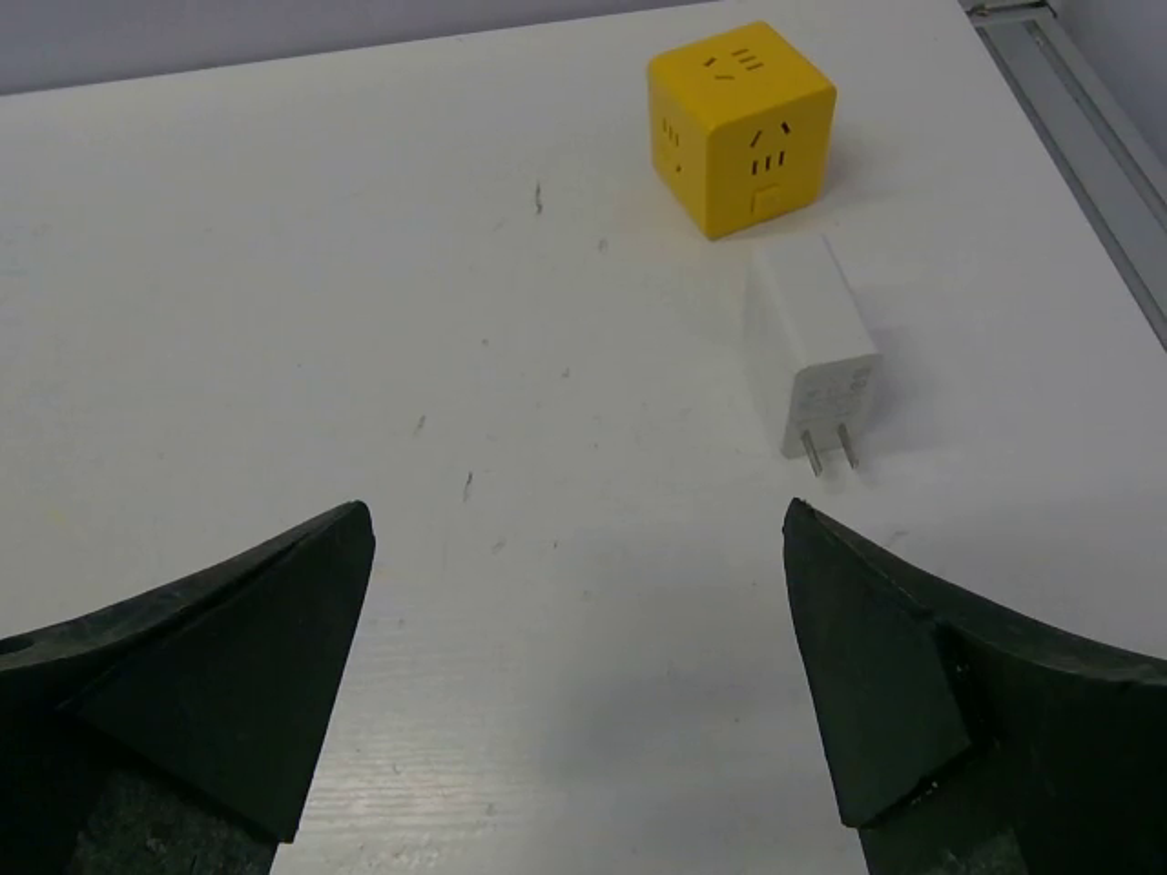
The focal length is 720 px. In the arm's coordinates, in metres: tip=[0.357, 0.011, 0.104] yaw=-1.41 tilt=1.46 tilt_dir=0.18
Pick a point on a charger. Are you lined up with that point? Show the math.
Charger: at (812, 356)
Going straight down, the gripper lands at: (622, 658)
Error right in the picture: about 0.066 m
Error up in the picture: about 0.081 m
Picture right, in the arm's axes = (cos(yaw), sin(yaw)) = (cos(-1.41), sin(-1.41)) = (0.160, -0.987)
Picture up, in the arm's axes = (-sin(yaw), cos(yaw)) = (0.987, 0.160)
Move = error right * picture right + error up * picture up = 0.066 * (0.160, -0.987) + 0.081 * (0.987, 0.160) = (0.091, -0.052) m
Goal = tip + move = (0.357, 0.011) + (0.091, -0.052) = (0.448, -0.041) m
Length of the move = sqrt(0.091^2 + (-0.052)^2) = 0.105 m
Lined up (within 0.02 m)? 0.105 >= 0.02, so no
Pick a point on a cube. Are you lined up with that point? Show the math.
Cube: at (739, 108)
Going straight down, the gripper lands at: (622, 658)
Error right in the picture: about 0.055 m
Error up in the picture: about 0.199 m
Picture right, in the arm's axes = (cos(yaw), sin(yaw)) = (cos(-1.41), sin(-1.41)) = (0.160, -0.987)
Picture up, in the arm's axes = (-sin(yaw), cos(yaw)) = (0.987, 0.160)
Move = error right * picture right + error up * picture up = 0.055 * (0.160, -0.987) + 0.199 * (0.987, 0.160) = (0.205, -0.022) m
Goal = tip + move = (0.357, 0.011) + (0.205, -0.022) = (0.562, -0.011) m
Length of the move = sqrt(0.205^2 + (-0.022)^2) = 0.206 m
Lined up (within 0.02 m)? 0.206 >= 0.02, so no
